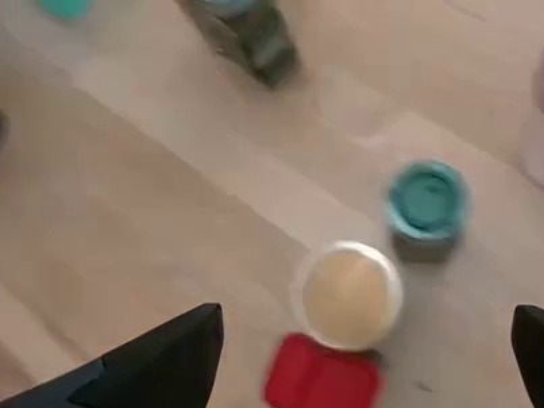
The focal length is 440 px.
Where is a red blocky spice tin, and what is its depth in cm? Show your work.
Pixel: (321, 387)
Edges: (271, 366), (371, 406)
Span in pixels = √((371 − 271)² + (406 − 366)²) = 108 px
True span ≈ 6.3 cm
Depth = focal length × true span ÷ span in pixels = 440 × 6.3 ÷ 108 = 25.7 cm
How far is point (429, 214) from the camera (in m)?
0.23
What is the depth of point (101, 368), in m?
0.07
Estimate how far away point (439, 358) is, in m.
0.32
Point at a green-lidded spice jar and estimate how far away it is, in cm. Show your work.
Pixel: (429, 195)
Edges: (388, 210), (469, 210)
Span in pixels = 469 − 388 = 81 px
True span ≈ 4.2 cm
Depth = focal length × true span ÷ span in pixels = 440 × 4.2 ÷ 81 = 22.8 cm
